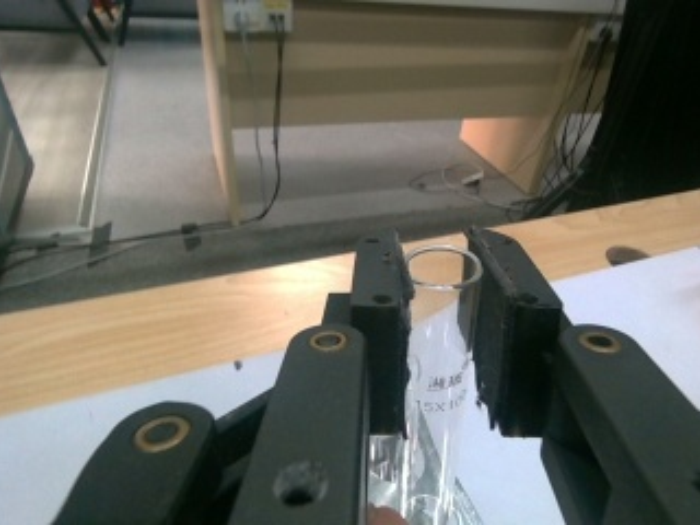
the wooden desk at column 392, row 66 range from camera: 1.44 m
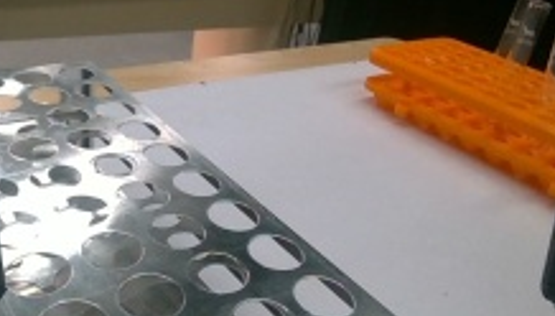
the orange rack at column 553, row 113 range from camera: 0.43 m
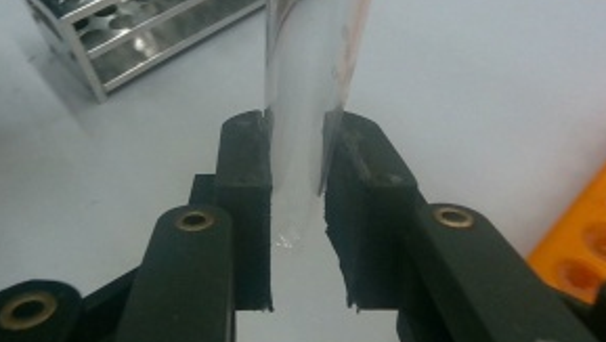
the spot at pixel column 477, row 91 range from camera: 0.31 m
